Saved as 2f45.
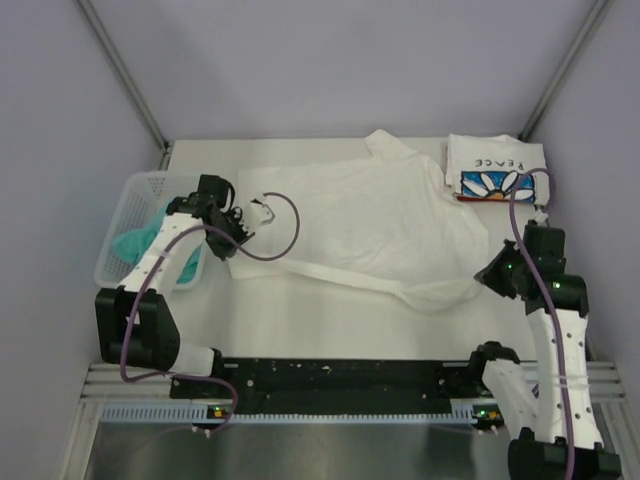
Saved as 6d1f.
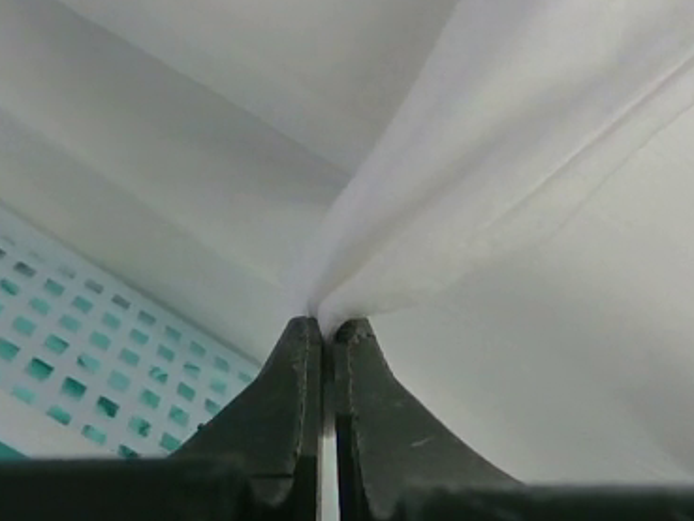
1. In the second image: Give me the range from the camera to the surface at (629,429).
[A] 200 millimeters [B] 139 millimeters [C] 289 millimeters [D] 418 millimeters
C
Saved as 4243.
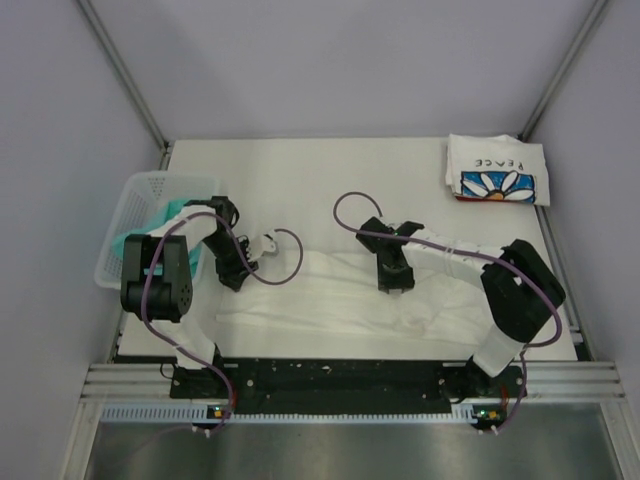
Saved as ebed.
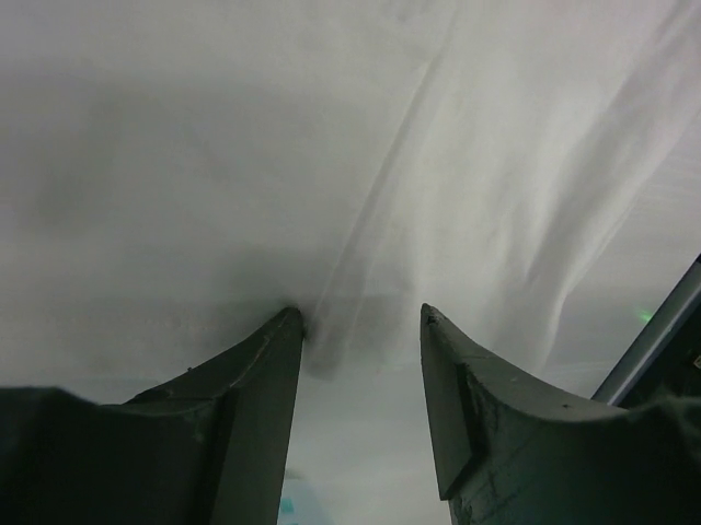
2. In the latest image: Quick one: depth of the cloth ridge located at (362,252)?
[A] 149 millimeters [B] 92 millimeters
A
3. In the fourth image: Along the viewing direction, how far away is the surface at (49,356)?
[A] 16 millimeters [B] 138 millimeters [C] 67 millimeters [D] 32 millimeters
B
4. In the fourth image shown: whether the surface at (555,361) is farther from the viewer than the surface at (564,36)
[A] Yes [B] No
A
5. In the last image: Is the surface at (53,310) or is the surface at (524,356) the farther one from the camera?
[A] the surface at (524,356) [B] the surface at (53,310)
A
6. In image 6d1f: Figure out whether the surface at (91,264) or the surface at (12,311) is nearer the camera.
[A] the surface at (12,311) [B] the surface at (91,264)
A
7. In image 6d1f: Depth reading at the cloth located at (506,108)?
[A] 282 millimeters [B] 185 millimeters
B
